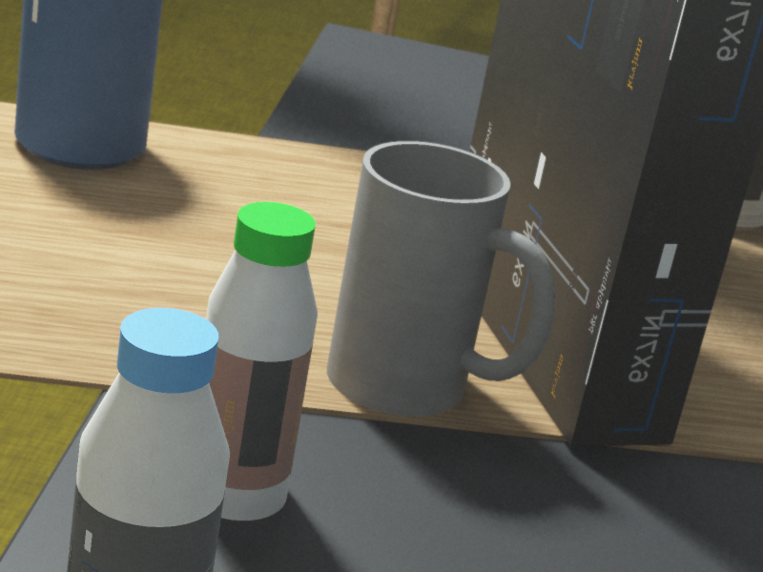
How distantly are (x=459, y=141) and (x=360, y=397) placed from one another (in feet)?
1.218

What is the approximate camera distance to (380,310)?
2.350 ft

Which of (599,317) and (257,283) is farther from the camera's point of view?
(599,317)

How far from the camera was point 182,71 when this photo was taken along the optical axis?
3030 millimetres

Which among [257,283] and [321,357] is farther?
[321,357]

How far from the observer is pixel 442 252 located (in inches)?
27.53

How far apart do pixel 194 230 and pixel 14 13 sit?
7.967 ft

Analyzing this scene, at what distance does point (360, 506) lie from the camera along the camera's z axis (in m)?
0.670

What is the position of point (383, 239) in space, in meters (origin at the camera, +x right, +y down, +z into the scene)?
(0.001, -0.020, 0.703)

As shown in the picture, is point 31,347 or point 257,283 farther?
point 31,347

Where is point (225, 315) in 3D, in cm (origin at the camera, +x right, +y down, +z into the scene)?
(-6.0, 1.1, 61.1)

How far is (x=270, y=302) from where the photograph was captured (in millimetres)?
607

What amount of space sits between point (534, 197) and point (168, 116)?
6.898ft

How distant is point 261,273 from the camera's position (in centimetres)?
60.5

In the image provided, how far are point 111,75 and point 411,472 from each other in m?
0.323

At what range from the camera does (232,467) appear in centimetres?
63.5

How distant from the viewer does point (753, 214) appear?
3.265 ft
